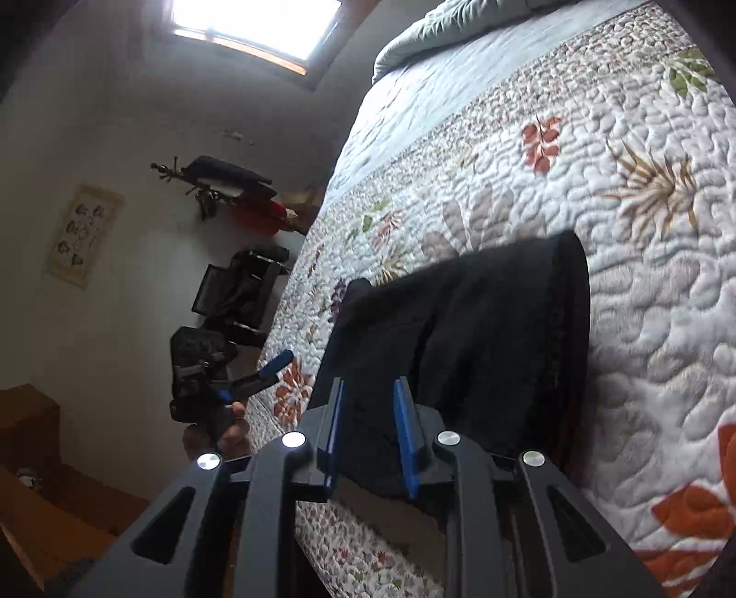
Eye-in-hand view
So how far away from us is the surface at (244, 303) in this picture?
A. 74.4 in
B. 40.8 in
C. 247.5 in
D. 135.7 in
A.
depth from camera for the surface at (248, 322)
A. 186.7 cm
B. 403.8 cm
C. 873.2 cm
A.
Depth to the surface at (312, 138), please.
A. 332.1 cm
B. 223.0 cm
B.
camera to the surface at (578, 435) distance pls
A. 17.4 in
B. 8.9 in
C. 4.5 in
C.
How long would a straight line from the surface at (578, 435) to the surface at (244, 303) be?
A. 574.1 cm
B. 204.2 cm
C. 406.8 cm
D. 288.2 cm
B.
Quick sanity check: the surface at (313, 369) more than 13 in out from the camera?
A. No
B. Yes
B.
